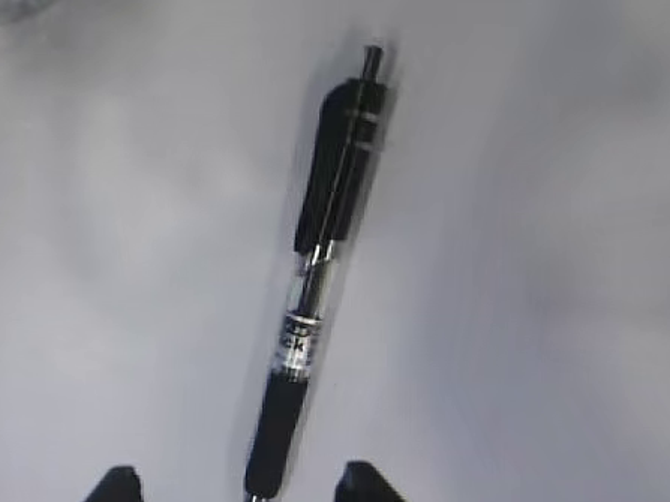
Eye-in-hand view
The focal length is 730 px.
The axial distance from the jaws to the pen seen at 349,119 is 4 in.
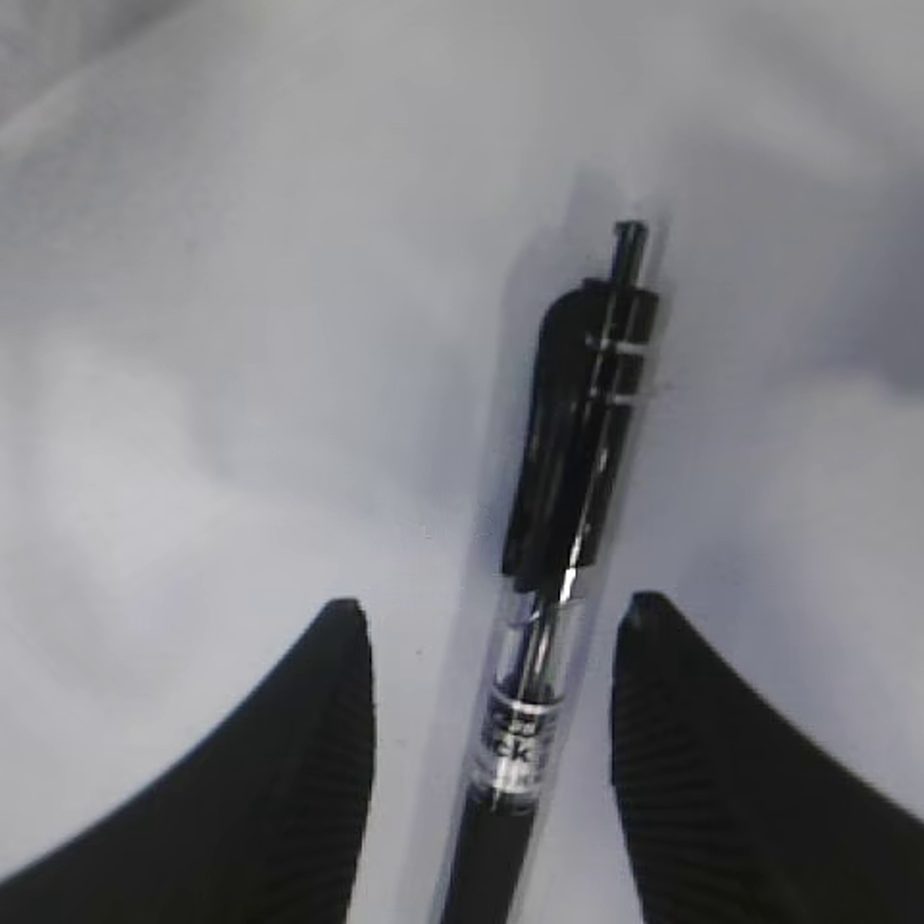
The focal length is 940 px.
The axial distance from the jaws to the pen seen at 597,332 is 1 in.
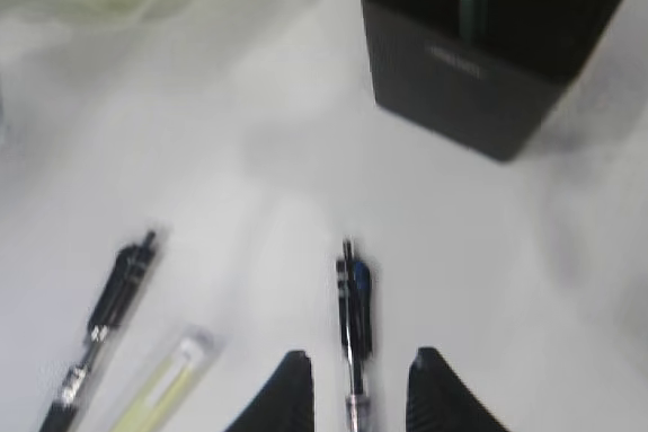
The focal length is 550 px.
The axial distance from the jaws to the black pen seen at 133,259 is 6 in.
